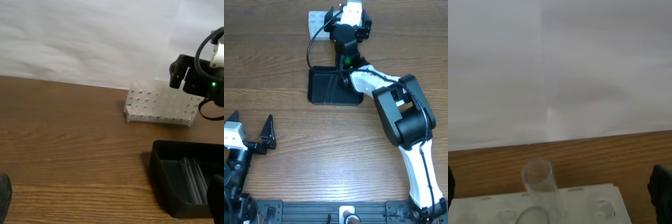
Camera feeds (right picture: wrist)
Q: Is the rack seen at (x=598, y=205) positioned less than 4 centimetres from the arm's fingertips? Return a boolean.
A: false
